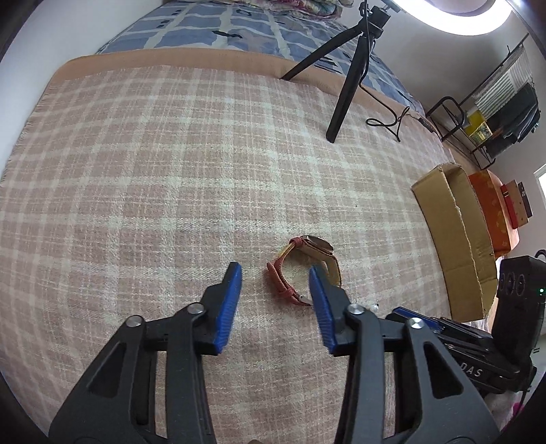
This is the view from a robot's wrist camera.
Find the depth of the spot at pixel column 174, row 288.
Around 5.5 in.
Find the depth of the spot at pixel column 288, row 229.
Around 7.5 in.
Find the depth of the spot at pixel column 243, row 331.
Around 5.7 in.
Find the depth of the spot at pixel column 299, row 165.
Around 8.8 in.
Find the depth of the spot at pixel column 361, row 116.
Around 12.5 in.
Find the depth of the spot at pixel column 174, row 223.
Around 6.2 in.
